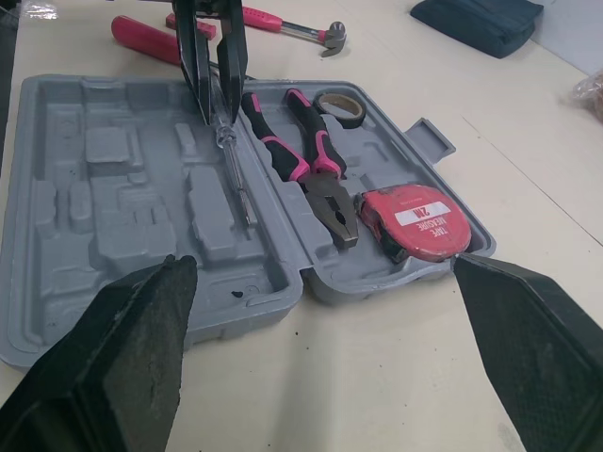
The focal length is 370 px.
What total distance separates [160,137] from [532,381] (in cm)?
23.3

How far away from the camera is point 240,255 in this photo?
182 mm

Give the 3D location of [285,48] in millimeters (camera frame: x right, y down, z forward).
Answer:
(-20, -201, 414)

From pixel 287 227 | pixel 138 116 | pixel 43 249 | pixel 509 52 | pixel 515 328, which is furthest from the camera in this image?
pixel 509 52

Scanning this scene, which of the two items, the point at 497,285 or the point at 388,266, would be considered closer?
the point at 497,285

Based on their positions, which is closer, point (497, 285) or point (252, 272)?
point (497, 285)

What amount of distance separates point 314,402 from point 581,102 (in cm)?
60.0

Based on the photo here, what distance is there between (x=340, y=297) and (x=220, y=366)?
6.3 centimetres

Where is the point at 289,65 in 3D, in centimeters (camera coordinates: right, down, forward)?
(-1.4, -17.0, 38.6)

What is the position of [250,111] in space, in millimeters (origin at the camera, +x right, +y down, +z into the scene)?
(-37, -81, 259)

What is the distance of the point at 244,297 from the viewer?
0.170 m

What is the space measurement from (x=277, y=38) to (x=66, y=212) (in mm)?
344

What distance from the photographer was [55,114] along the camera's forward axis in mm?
226

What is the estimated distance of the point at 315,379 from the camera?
0.159 metres

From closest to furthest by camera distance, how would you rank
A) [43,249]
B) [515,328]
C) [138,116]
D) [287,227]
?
1. [515,328]
2. [43,249]
3. [287,227]
4. [138,116]

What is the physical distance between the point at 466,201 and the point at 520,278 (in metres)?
0.227

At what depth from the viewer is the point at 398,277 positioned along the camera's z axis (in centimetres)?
18.9

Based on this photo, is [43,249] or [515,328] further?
[43,249]

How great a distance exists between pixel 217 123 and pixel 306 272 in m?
0.120

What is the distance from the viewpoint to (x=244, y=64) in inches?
9.46

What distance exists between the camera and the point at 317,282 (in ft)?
0.583

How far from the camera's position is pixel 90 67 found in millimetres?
298

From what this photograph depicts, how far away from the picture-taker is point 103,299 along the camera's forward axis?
6.8cm
